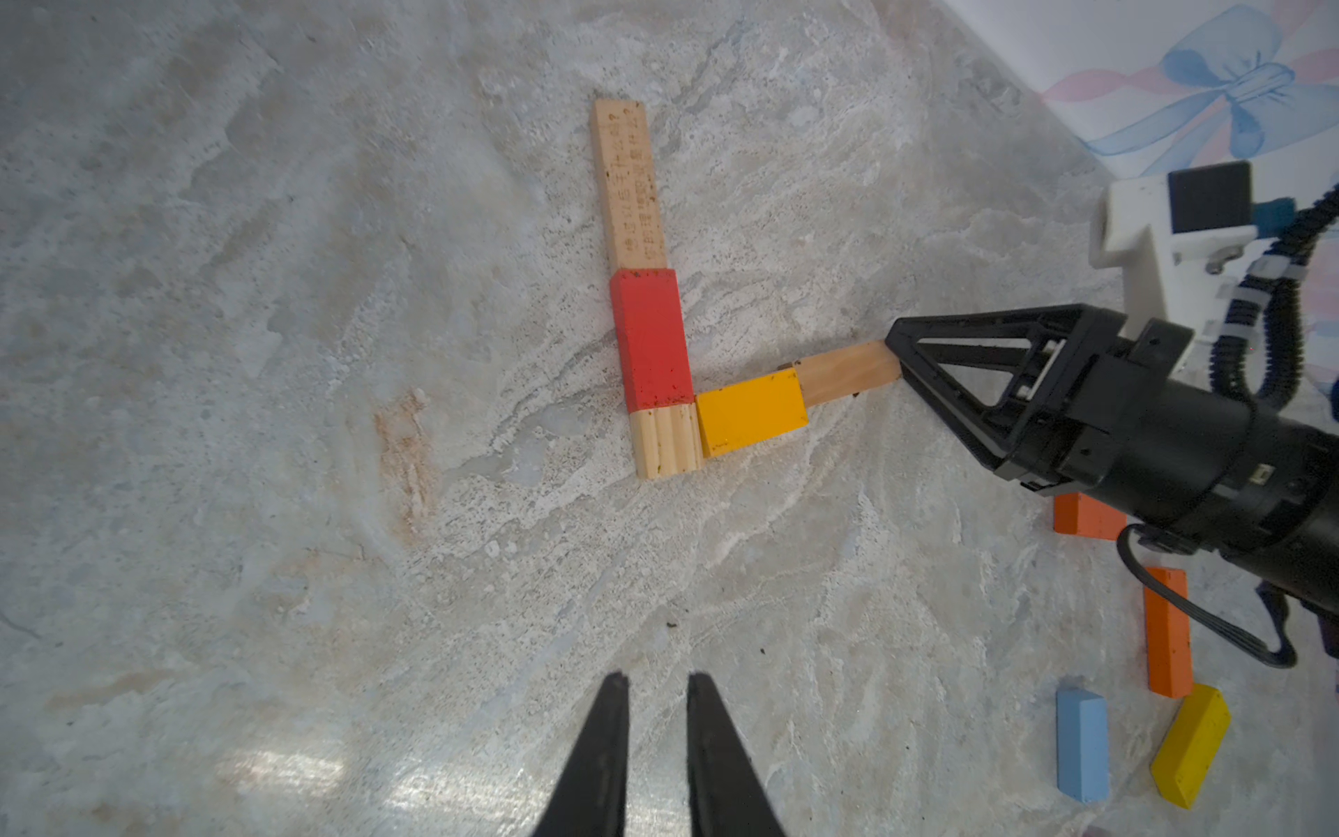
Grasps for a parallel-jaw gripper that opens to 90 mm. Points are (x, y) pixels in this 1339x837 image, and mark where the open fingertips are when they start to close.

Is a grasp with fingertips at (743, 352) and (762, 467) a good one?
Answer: Yes

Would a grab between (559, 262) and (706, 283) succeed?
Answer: Yes

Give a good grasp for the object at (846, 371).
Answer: [[599, 399], [699, 354]]

